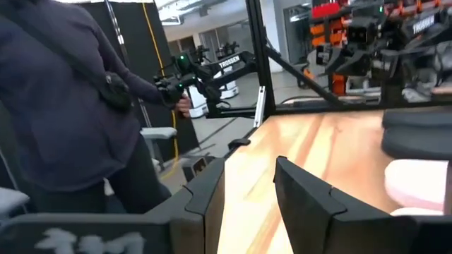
### If the end effector should aim straight at the pink slide @ <414, 176>, what in-plane move is needed? Roughly is fine. Tell me briefly.
200 millimeters right and 84 millimeters down, then it's aligned.

### How far is the pink slide @ <414, 176> beyond where the jaws currently end, along the gripper axis? Roughly is fine. Tell me briefly.
Roughly 122 millimeters ahead of the tips.

